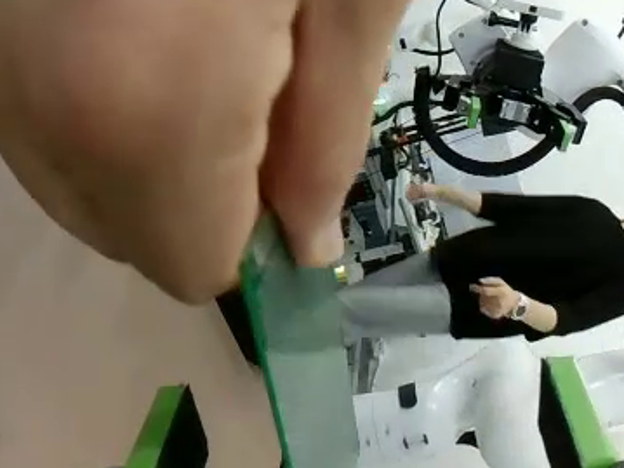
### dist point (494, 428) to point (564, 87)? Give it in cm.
About 46 centimeters.

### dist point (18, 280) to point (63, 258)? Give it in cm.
About 4 centimeters.

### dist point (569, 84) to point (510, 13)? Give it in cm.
About 14 centimeters.

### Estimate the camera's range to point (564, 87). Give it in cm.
Close to 72 centimeters.

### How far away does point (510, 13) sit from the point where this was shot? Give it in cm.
Estimated at 64 centimeters.

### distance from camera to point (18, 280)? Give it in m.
About 0.31 meters from the camera.

